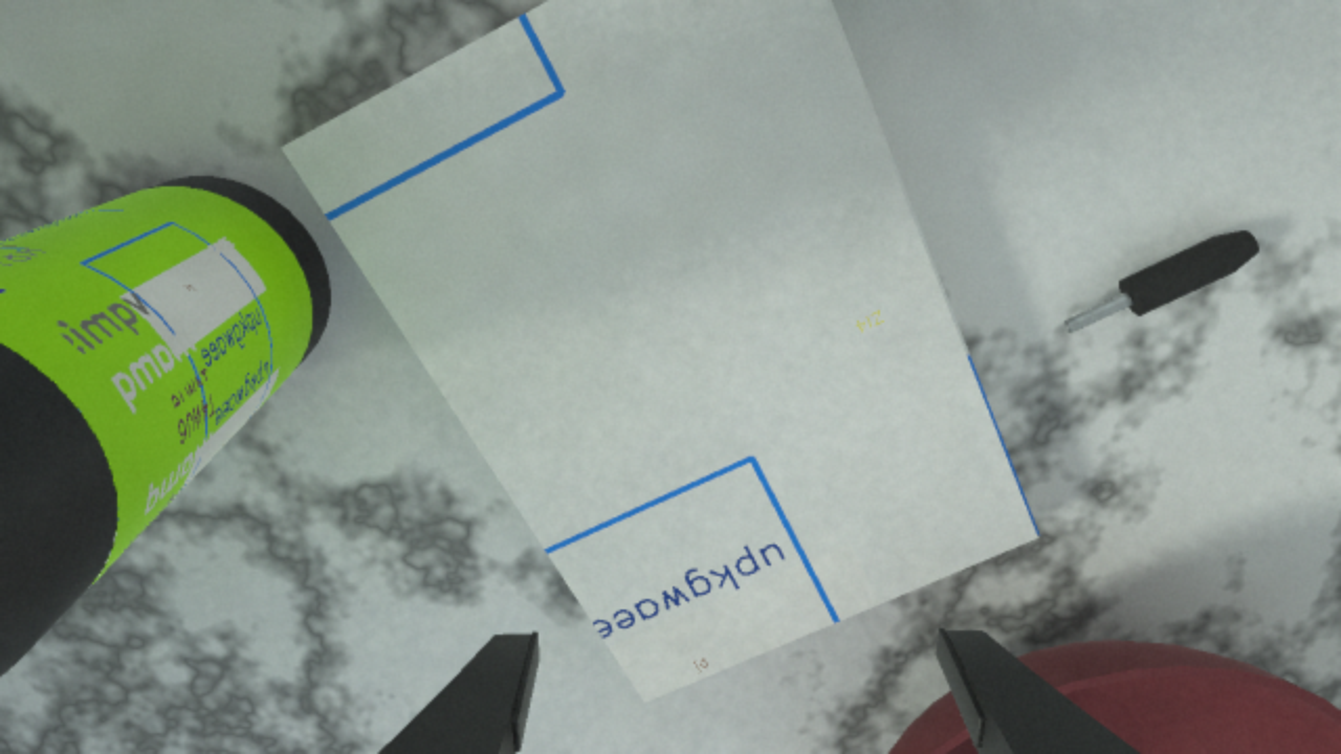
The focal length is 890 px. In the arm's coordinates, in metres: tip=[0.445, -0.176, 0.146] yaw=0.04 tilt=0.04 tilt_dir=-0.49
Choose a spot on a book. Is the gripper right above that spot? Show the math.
Book: pixel (679, 317)
Going straight down, the gripper lands at: (690, 359)
Gap right in the image ≈ -0.003 m
Gap up in the image ≈ 0.012 m
Image right, in the arm's axes = (cos(yaw), sin(yaw)) = (cos(0.04), sin(0.04)) = (0.999, 0.040)
Image up, in the arm's axes = (-sin(yaw), cos(yaw)) = (-0.040, 0.999)
Move = gap right × image right + gap up × image up = -0.003 × (0.999, 0.040) + 0.012 × (-0.040, 0.999) = (-0.003, 0.012) m
Target = tip + move = (0.445, -0.176) + (-0.003, 0.012) = (0.442, -0.164) m
Distance to move = √((-0.003)² + 0.012²) = 0.012 m
Lined up (within 0.02 m)? 0.012 < 0.02, so yes
